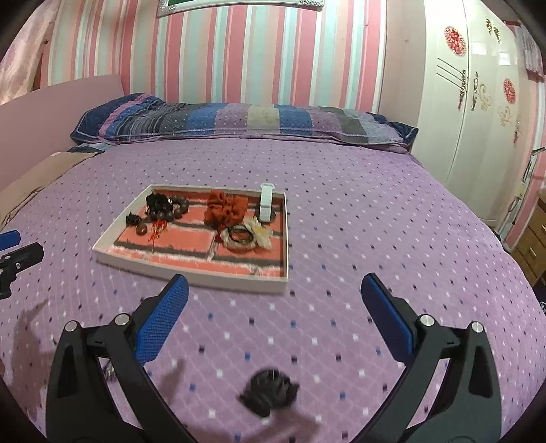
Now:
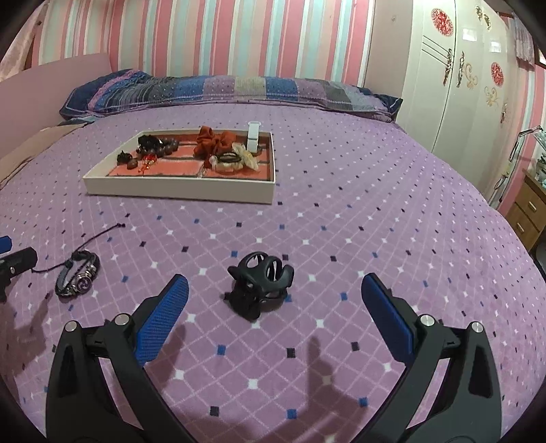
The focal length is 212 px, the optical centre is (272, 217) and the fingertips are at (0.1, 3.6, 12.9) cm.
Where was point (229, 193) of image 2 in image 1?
[242, 285]
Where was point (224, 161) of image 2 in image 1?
[236, 238]
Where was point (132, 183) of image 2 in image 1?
[143, 266]
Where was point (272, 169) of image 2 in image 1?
[285, 246]
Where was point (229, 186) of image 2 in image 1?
[241, 280]
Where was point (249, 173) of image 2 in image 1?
[261, 252]
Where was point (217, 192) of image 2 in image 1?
[229, 283]
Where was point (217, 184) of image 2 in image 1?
[229, 279]
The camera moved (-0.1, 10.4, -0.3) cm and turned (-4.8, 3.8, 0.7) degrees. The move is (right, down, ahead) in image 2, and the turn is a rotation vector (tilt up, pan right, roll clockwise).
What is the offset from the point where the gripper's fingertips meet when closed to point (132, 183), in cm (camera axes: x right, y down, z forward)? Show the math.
Same point in image 1: (143, 266)
Lens distortion: too large to triangulate
Estimated depth: about 26.0 cm
Right of the camera: about -20.6 cm
Down from the camera: about -5.0 cm
From the fingertips = (right, down, depth) - fingertips = (-20.6, -5.0, 26.0) - (0.1, 3.6, 12.9) = (-20.7, -8.6, 13.1) cm
Between the fingers? no
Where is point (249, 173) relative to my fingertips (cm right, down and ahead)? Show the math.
Same point in image 1: (261, 252)
Lens distortion: small
With the camera's turn undone = (261, 252) rotated by (4.8, -3.8, -0.7) degrees = (247, 234)
Parallax in y = 234 - 173 = 61 px
Pixels from centre = 234 - 217 = 17 px
Depth = (focal length * move down - pixels from centre * move ahead) / parallax = (212 * 10.4 - 17 * (-0.3)) / 61 = (2204.8 - (-5.1)) / 61 = 2209.9 / 61 = 36.2 cm
Right of the camera: about -4.1 cm
Down from the camera: about -7.6 cm
From the fingertips = (right, down, depth) - fingertips = (-4.1, -7.6, 36.2) - (0.1, 3.6, 12.9) = (-4.2, -11.2, 23.3) cm
Between the fingers? no
